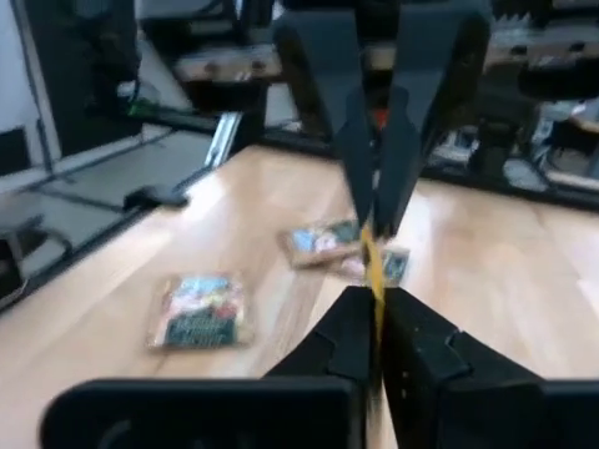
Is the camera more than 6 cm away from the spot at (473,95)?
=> yes
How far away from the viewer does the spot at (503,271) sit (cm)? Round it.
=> 37 cm or so.
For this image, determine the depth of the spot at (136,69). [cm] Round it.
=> Depth: 66 cm.
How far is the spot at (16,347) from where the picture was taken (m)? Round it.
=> I'd say 0.24 m.
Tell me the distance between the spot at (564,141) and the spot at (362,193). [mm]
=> That's roughly 2506 mm.
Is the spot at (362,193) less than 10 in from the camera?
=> yes
